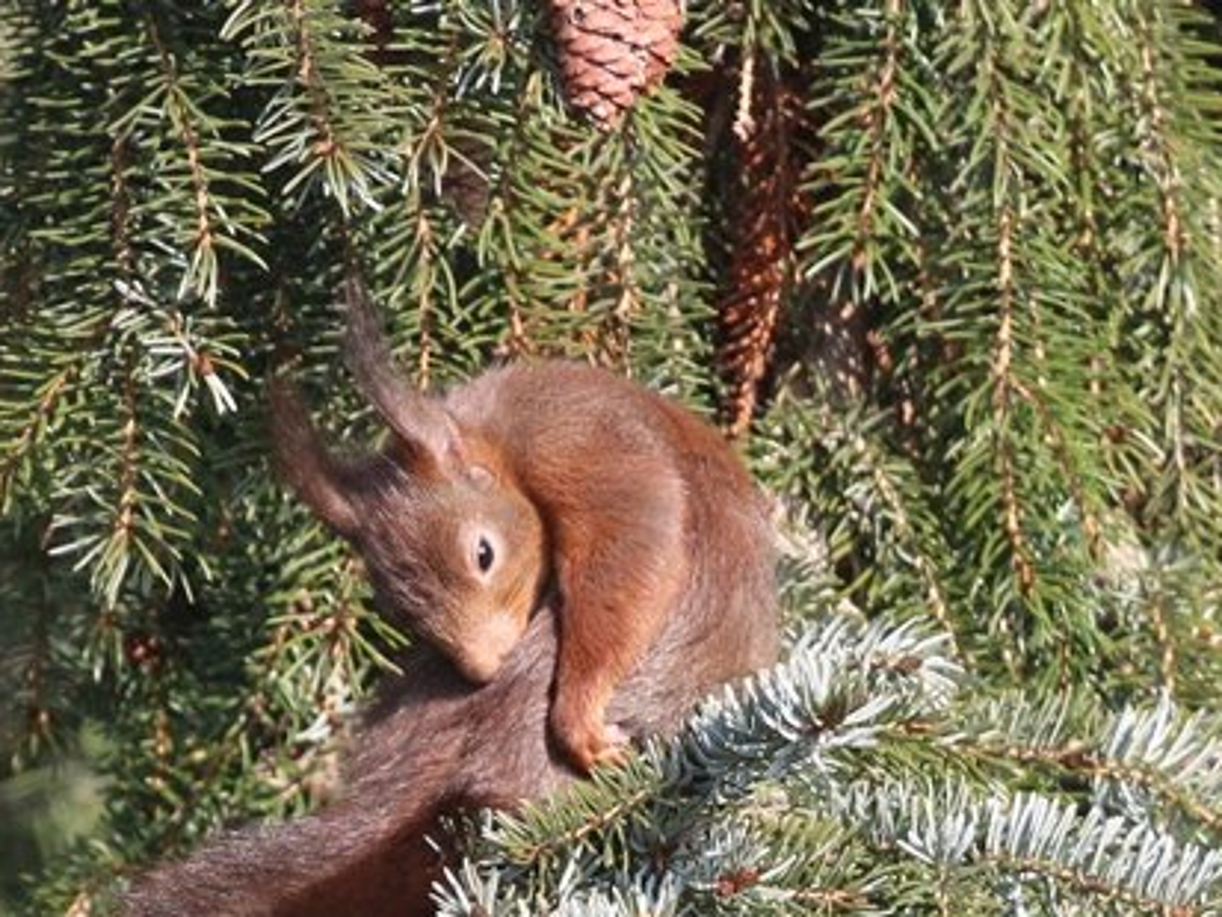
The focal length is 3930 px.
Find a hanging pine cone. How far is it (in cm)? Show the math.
Pixel: (758, 229)
Edges: (738, 436), (770, 66)
Apparent size = sqrt((770 - 738)**2 + (436 - 66)**2) = 371 px
Actual size ~ 9.0 cm
Distance from the camera = focal length * actual size / apparent size = 3930 * 9.0 / 371 = 95.3 cm
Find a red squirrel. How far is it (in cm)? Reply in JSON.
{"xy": [507, 699], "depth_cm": 93.0}
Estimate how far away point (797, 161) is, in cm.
95.5
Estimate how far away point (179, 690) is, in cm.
99.6
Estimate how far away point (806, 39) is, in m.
0.945
